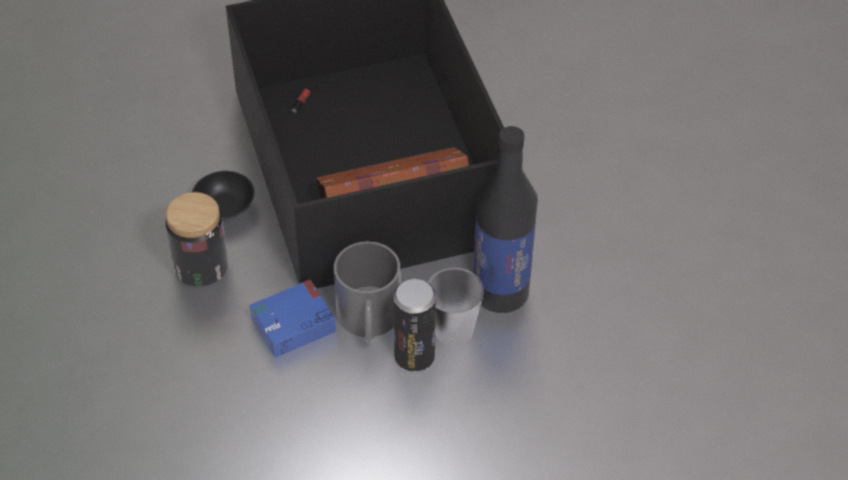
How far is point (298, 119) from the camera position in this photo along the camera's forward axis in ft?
7.480

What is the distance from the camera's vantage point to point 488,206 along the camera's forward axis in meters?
1.914

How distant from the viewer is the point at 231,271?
6.883ft

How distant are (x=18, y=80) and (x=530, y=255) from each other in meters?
0.863

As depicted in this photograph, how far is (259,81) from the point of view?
2312 mm

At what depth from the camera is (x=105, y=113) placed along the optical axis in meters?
2.290

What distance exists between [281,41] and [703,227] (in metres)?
0.667

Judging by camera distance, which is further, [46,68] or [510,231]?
[46,68]

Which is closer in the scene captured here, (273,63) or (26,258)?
(26,258)

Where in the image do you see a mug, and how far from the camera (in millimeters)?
(366, 275), 2059 millimeters

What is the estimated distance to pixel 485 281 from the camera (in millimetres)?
2016

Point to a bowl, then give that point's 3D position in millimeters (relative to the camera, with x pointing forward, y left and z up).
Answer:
(227,192), at (2185, 278, 67)

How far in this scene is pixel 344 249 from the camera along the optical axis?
200.2 centimetres

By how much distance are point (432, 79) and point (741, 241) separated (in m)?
0.530

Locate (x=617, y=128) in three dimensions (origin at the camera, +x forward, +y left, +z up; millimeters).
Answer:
(2276, -285, 164)

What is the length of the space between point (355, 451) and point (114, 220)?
51.1cm

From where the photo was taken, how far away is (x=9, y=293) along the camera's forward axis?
207.1 centimetres

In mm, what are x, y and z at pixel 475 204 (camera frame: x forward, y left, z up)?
(2047, -68, 47)
